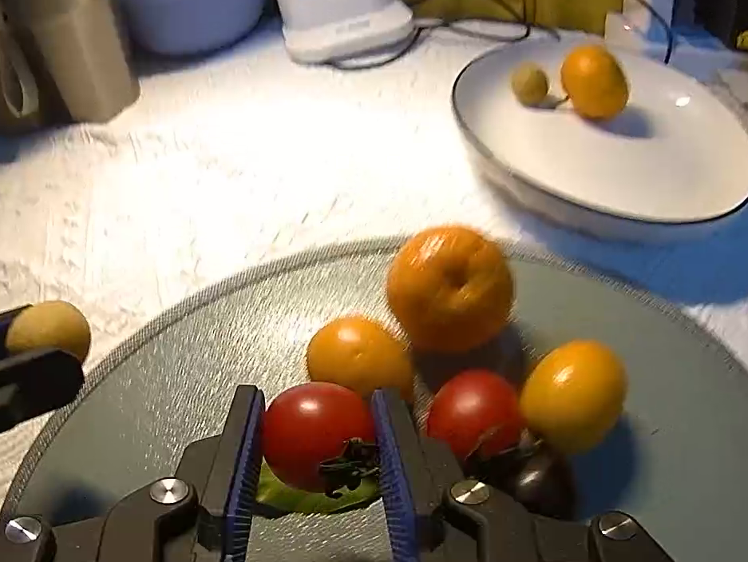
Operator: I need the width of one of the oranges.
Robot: 4.1 centimeters
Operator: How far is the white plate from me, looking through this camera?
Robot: 20.4 centimeters
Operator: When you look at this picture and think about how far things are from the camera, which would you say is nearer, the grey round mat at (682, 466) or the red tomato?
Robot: the red tomato
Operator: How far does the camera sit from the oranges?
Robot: 15.1 centimeters
